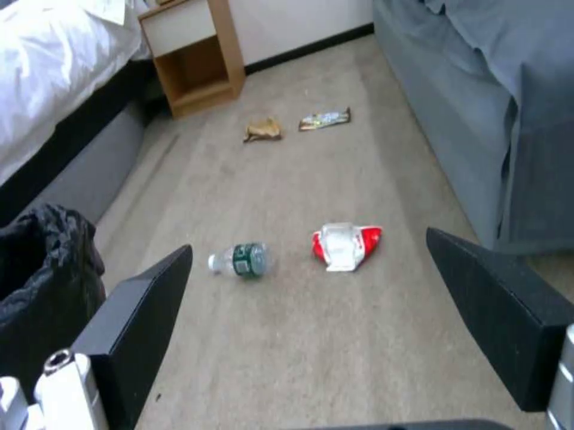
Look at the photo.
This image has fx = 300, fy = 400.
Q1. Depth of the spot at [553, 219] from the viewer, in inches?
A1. 17.1 in

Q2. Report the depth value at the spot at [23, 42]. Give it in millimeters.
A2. 953 mm

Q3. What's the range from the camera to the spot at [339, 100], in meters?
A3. 1.281 m

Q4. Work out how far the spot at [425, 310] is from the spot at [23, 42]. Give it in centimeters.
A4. 130.9 cm

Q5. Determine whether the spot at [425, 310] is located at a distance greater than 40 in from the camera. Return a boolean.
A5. false

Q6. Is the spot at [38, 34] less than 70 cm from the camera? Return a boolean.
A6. false

